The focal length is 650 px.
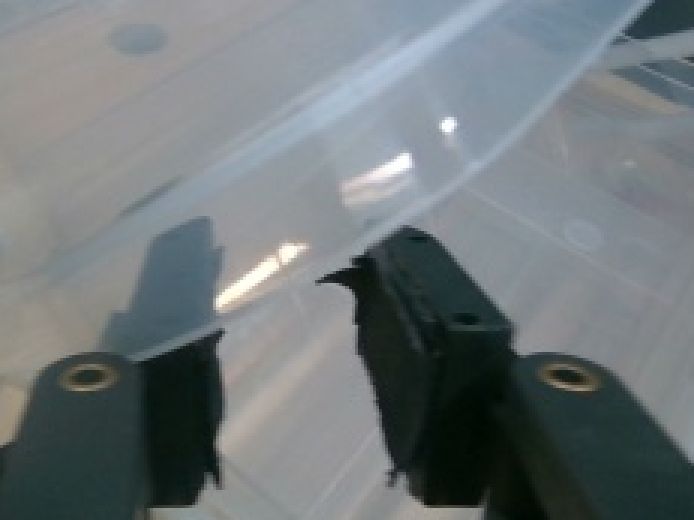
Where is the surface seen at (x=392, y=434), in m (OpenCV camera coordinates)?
(0.006, 0.025, 0.095)

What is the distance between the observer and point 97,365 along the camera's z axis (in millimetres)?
75

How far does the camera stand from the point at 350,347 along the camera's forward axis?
344 millimetres

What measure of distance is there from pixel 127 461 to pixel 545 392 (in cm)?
4.6

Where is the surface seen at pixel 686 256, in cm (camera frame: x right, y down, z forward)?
(20.5, -0.1, 43.9)

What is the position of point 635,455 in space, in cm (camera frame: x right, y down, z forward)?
(2.7, 1.9, 6.7)

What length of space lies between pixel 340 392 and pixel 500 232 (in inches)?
6.24

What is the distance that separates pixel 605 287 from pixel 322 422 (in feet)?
0.646

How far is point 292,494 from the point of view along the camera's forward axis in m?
0.284

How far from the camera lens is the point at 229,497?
27.7 cm

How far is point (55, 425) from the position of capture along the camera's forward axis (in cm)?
6.4

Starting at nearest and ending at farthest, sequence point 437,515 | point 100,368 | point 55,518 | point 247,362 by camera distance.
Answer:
point 55,518
point 100,368
point 437,515
point 247,362

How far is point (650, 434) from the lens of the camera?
7.0 cm

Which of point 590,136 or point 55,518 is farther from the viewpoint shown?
point 590,136

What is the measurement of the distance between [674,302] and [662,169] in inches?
4.89

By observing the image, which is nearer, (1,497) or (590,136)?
(1,497)

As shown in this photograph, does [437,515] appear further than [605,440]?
Yes

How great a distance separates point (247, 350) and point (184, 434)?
24.9cm

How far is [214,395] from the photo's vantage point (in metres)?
0.086

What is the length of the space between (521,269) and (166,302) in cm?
33.9

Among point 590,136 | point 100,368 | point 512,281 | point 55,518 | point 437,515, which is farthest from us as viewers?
point 590,136

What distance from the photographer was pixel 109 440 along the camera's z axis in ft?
0.204

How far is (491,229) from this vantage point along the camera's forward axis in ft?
1.382
